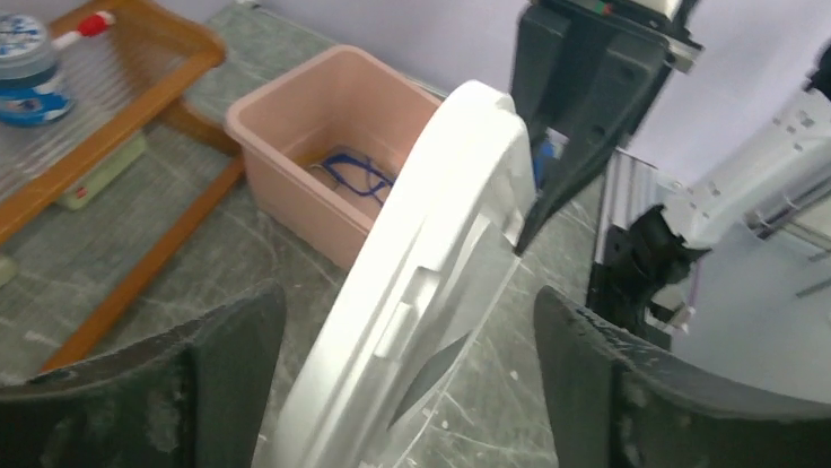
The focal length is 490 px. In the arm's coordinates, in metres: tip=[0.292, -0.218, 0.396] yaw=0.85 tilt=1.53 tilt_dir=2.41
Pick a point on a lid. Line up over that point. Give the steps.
Lid: pixel (2, 41)
Where the gripper would land: (409, 293)
Offset right in the picture ≈ -0.293 m
Offset up in the picture ≈ 0.262 m
Picture right, in the arm's axes = (cos(yaw), sin(yaw)) = (cos(0.85), sin(0.85)) = (0.660, 0.751)
Picture up, in the arm's axes = (-sin(yaw), cos(yaw)) = (-0.751, 0.660)
Move = offset right × picture right + offset up × picture up = -0.293 × (0.660, 0.751) + 0.262 × (-0.751, 0.660) = (-0.390, -0.047) m
Target = tip + move = (0.292, -0.218) + (-0.390, -0.047) = (-0.098, -0.265) m
Length of the move = √((-0.390)² + (-0.047)²) = 0.393 m
Lined up to begin with (within 0.02 m)? 0.393 ≥ 0.02, so no
